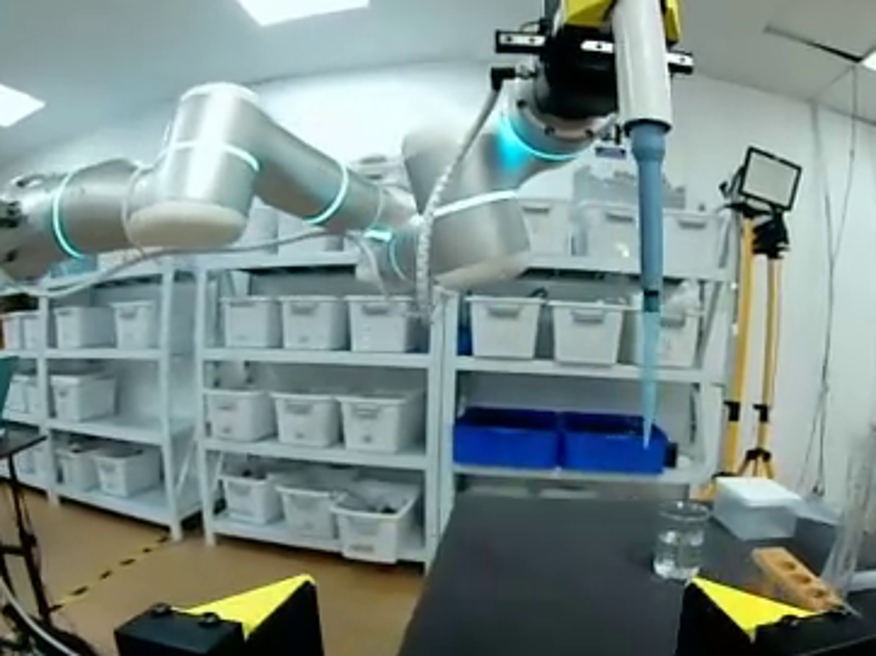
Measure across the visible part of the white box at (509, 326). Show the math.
True span ≈ 25.1 cm
Endpoints: (473, 326), (538, 326)
Span in the image = 538 - 473 = 65 px
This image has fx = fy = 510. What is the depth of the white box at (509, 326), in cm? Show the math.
Depth = focal length × true span / span in the image = 510 × 25.1 / 65 = 196.9 cm
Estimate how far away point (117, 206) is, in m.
0.428
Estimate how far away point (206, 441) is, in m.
2.127
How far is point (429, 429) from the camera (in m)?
2.060
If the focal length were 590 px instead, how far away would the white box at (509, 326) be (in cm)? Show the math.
Depth = focal length × true span / span in the image = 590 × 25.1 / 65 = 227.8 cm
